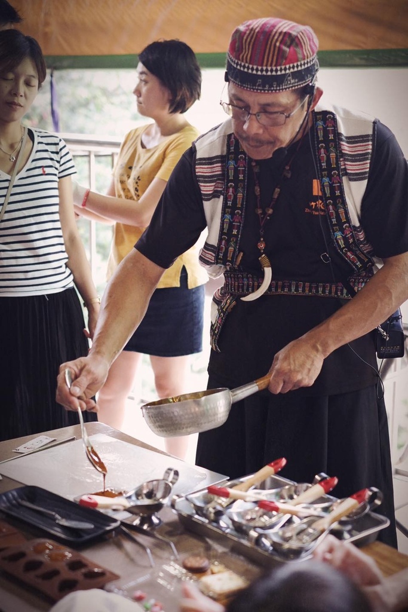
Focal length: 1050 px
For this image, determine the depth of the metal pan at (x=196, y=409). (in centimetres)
Roughly 200.4 cm from the viewpoint.
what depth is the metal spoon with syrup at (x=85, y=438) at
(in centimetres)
The camera is 213.1 cm from the metal spoon with syrup at (x=85, y=438).
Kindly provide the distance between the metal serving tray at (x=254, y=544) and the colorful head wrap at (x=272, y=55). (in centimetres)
Best guess: 96.7 cm.
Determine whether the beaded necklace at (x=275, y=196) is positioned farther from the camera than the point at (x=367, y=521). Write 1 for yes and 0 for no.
1
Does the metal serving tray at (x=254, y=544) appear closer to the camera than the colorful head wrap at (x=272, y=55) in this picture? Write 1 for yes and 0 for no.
1
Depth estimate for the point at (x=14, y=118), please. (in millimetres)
About 2981 mm.
